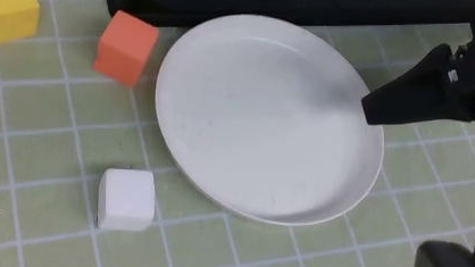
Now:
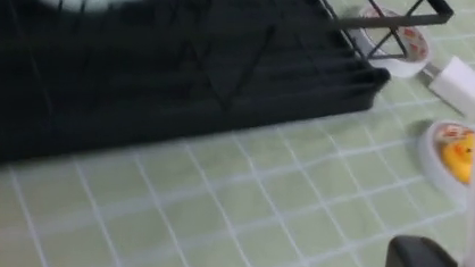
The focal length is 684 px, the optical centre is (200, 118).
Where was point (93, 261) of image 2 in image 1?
[236, 110]
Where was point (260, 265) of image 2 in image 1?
[382, 137]
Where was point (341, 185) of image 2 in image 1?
hidden
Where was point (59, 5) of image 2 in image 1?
out of view
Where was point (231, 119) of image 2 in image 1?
[371, 10]
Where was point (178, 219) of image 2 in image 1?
[312, 89]
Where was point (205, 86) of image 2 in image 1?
out of view
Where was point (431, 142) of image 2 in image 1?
out of view
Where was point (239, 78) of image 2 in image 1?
out of view
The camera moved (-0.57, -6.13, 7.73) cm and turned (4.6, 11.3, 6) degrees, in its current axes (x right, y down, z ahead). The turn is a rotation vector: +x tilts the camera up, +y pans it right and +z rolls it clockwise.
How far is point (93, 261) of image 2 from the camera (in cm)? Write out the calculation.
Same point in image 1: (236, 110)
Lens distortion: small
Without the rotation = (236, 110) rotated by (-4.6, -11.3, -6) degrees = (102, 169)
Parallax in y = 169 - 261 = -92 px
Pixels from centre = 169 - 118 = 51 px
Depth = (focal length · move down - pixels from centre · move ahead) / parallax = (684 · (-6.13) - 51 · 7.73) / (-92) = (-4192.92 - 394.23) / (-92) = -4587.15 / (-92) = 49.9 cm
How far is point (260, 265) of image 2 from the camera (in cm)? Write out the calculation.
Same point in image 1: (382, 137)
Lens distortion: small
Without the rotation = (382, 137) rotated by (-4.6, -11.3, -6) degrees = (247, 179)
Parallax in y = 179 - 265 = -86 px
Pixels from centre = 179 - 118 = 61 px
Depth = (focal length · move down - pixels from centre · move ahead) / parallax = (684 · (-6.13) - 61 · 7.73) / (-86) = (-4192.92 - 471.53) / (-86) = -4664.45 / (-86) = 54.2 cm
